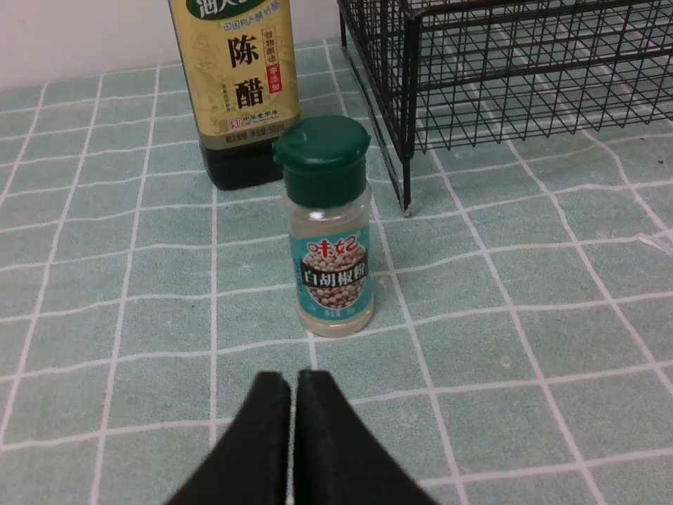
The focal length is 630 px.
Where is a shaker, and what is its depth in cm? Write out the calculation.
Pixel: (328, 228)
Opposite edges: (288, 227), (369, 225)
Apparent span = √((369 − 288)² + (227 − 225)²) = 81 px
True span ≈ 3.4 cm
Distance = focal length × true span ÷ apparent span = 630 × 3.4 ÷ 81 = 26.4 cm
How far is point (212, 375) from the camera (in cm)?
29.5
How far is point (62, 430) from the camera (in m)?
0.280
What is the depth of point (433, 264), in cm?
33.6
